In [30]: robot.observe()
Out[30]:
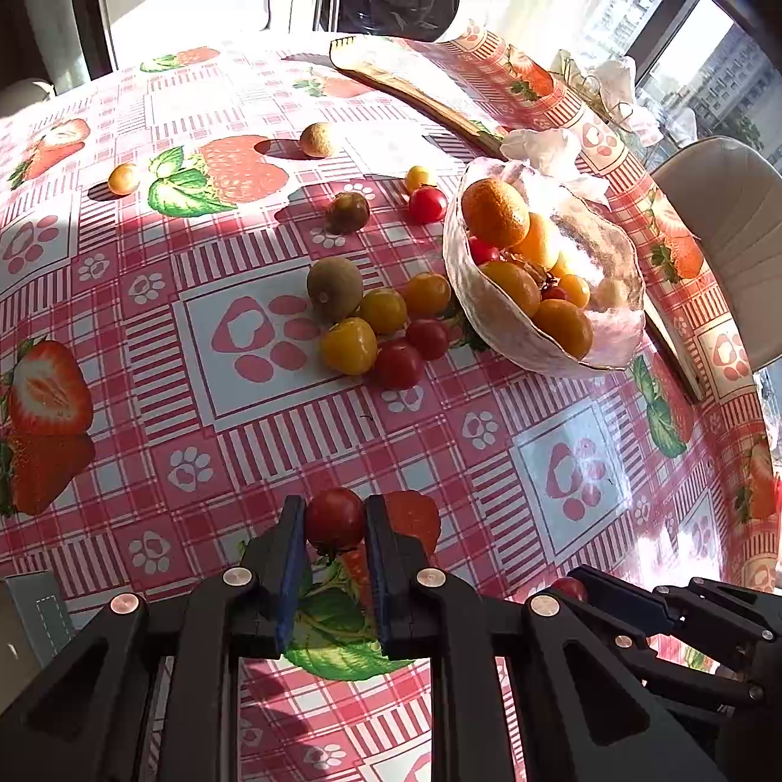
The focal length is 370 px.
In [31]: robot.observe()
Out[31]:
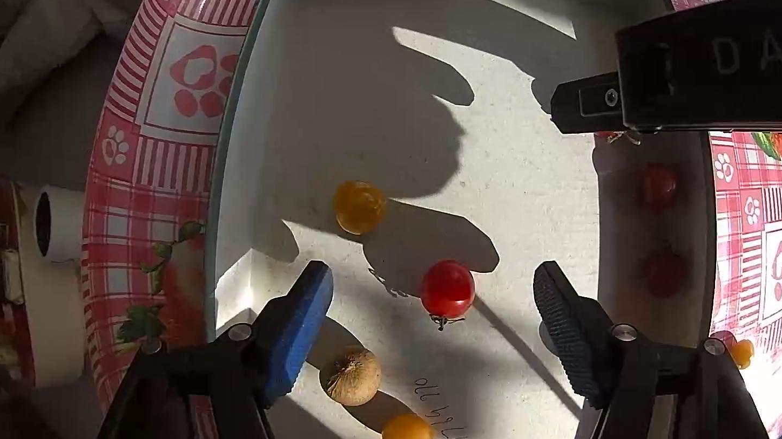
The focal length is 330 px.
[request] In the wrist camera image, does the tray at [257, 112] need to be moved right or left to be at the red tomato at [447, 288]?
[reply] Right
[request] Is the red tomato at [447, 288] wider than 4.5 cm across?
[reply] No
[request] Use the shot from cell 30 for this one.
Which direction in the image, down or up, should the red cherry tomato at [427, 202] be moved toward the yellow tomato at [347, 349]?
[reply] Down
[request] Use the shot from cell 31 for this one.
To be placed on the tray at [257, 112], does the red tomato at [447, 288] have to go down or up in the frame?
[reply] Up
